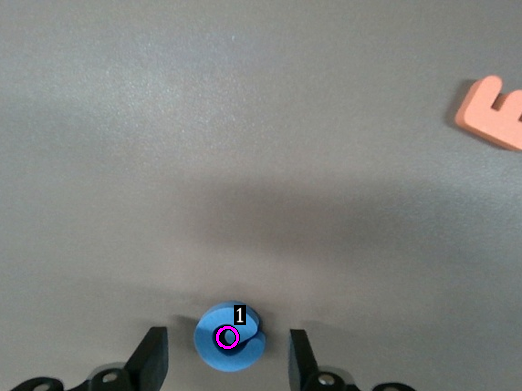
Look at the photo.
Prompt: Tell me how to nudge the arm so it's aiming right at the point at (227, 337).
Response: 0.0 cm right, 1.0 cm up

